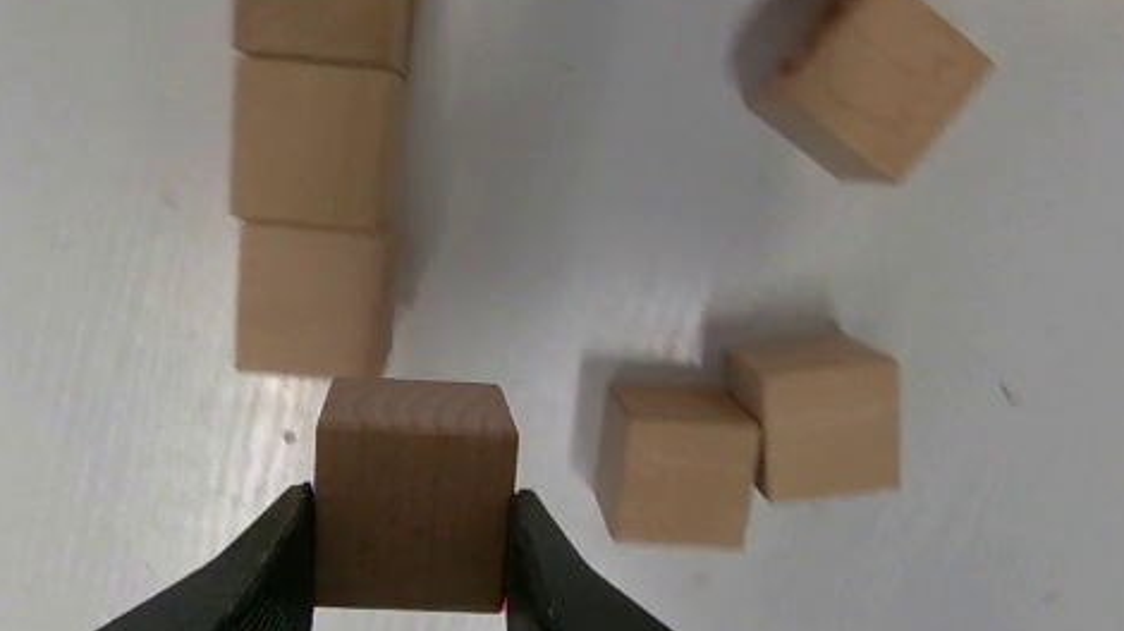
I need the plain cube @ (677, 440) at the block @ (412, 457). Do I move it left or right in the picture?
A: left
B: right
A
Direction check: does moving the tan cube @ (821, 397) to the block @ (412, 457) mean going left or right in the image?
A: left
B: right
A
I need to know whether the plain cube @ (677, 440) is too wide for fingers that open to 20 millimetres. Is it?
A: Yes
B: No
A
Is the measured width of the tan cube @ (821, 397) below 13 millimetres?
A: No
B: Yes
A
Does the block @ (412, 457) measure under 12 millimetres across?
A: Yes
B: No
B
